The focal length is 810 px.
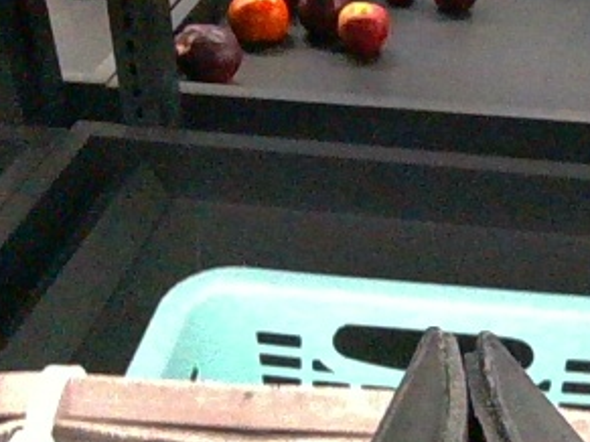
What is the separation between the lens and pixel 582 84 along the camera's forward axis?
1071 mm

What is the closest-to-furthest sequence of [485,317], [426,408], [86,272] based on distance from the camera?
[426,408]
[485,317]
[86,272]

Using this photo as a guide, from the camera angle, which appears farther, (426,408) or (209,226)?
(209,226)

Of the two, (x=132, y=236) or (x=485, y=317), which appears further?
(x=132, y=236)

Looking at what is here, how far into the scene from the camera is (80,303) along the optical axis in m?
0.69

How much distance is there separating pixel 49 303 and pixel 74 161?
0.16m

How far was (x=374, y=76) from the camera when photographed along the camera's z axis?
1.11m

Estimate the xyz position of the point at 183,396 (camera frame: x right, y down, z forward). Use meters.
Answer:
(-0.030, 0.048, 0.230)

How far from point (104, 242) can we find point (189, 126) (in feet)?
0.71

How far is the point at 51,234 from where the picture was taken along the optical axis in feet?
2.49

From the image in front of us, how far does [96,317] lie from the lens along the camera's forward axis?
69.9 centimetres

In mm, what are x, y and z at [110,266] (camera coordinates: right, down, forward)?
(-160, 39, 736)

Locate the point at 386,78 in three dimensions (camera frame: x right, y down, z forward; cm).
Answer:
(12.7, -19.8, 110.7)

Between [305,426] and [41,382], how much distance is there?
0.08 m

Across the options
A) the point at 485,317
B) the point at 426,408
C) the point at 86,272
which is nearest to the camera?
the point at 426,408

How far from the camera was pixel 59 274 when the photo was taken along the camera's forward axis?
2.358ft

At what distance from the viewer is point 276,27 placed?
1190 mm

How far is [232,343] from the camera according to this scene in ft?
1.48

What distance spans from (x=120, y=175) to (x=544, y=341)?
0.54 metres

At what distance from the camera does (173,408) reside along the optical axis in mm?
229

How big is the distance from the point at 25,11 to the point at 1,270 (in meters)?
0.29

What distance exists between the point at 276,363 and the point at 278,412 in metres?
0.24
